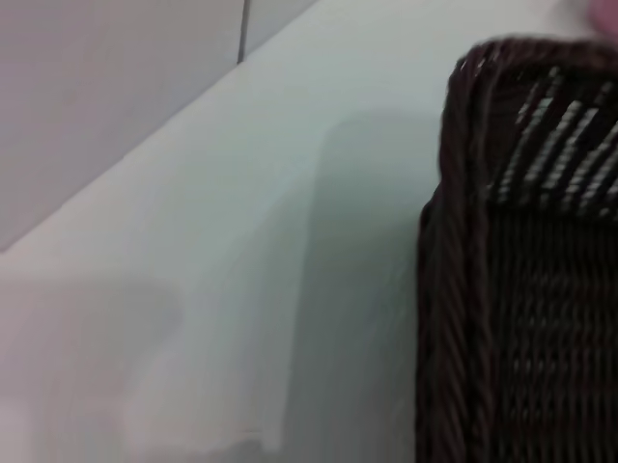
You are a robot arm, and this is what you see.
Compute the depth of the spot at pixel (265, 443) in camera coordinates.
23.3 cm or so.
